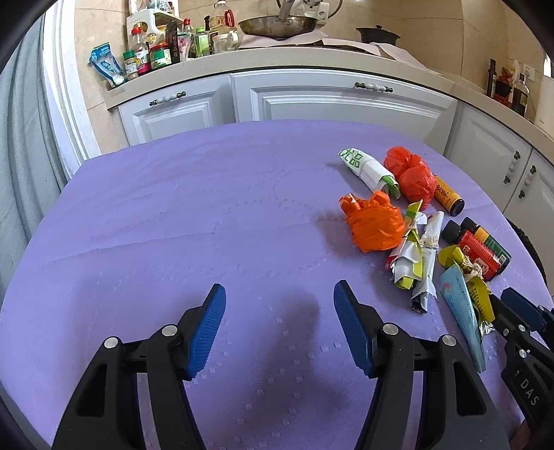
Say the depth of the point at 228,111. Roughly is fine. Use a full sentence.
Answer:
The distance from the camera to the point at 228,111 is 546 mm.
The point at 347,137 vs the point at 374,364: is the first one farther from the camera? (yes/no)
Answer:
yes
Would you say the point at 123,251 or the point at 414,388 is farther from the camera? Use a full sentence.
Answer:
Of the point at 123,251 and the point at 414,388, the one farther from the camera is the point at 123,251.
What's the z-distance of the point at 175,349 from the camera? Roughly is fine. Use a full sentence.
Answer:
The point at 175,349 sits 65 mm from the camera.
